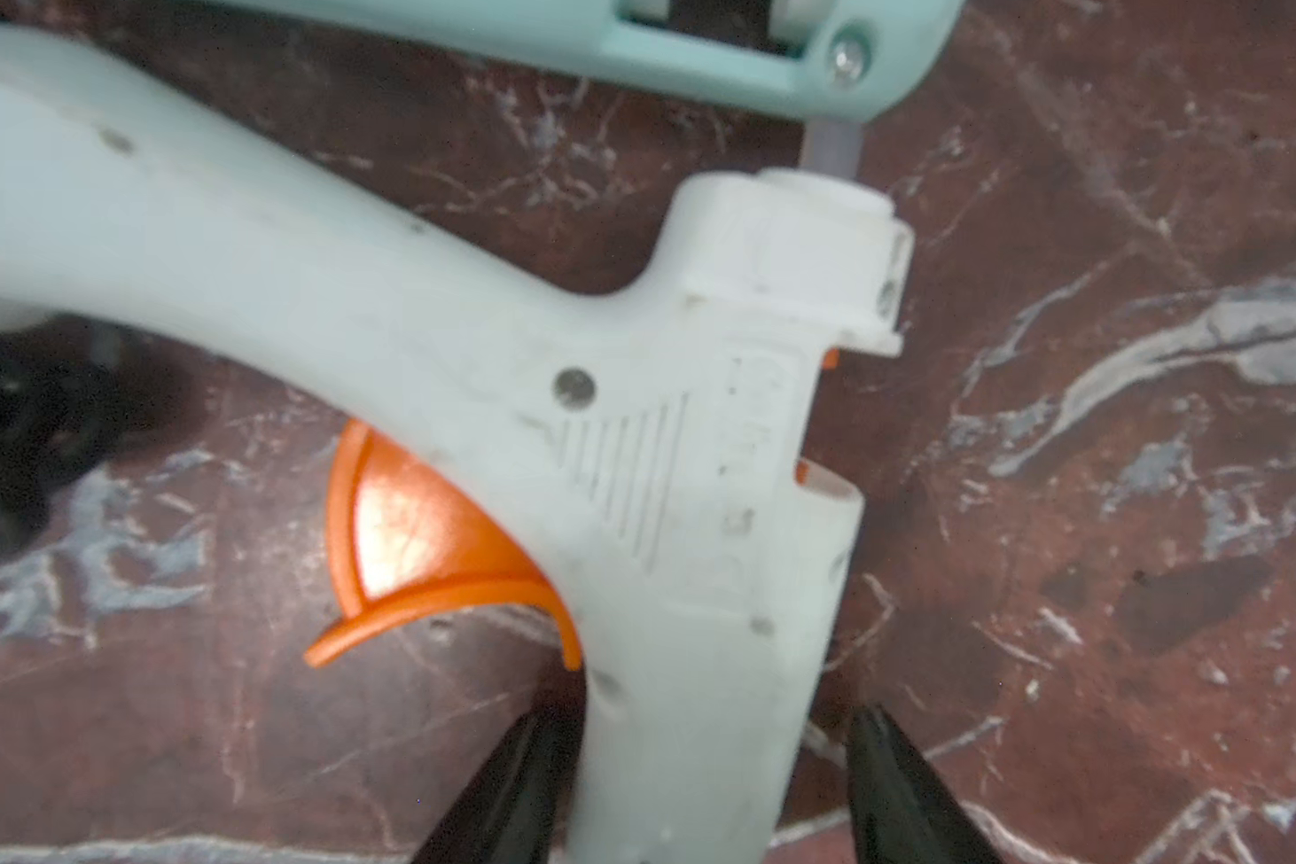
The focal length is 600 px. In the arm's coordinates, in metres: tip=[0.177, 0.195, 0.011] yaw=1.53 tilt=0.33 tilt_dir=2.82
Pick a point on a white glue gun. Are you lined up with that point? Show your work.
White glue gun: pixel (55, 189)
Going straight down, the gripper lands at: (703, 741)
Offset right in the image ≈ -0.066 m
Offset up in the image ≈ 0.073 m
Image right, in the arm's axes = (cos(yaw), sin(yaw)) = (cos(1.53), sin(1.53)) = (0.041, 0.999)
Image up, in the arm's axes = (-sin(yaw), cos(yaw)) = (-0.999, 0.041)
Move = offset right × image right + offset up × image up = -0.066 × (0.041, 0.999) + 0.073 × (-0.999, 0.041) = (-0.076, -0.063) m
Goal = tip + move = (0.177, 0.195) + (-0.076, -0.063) = (0.101, 0.132) m
Distance to move = √((-0.076)² + (-0.063)²) = 0.099 m
Lined up (within 0.02 m)? 0.099 ≥ 0.02, so no
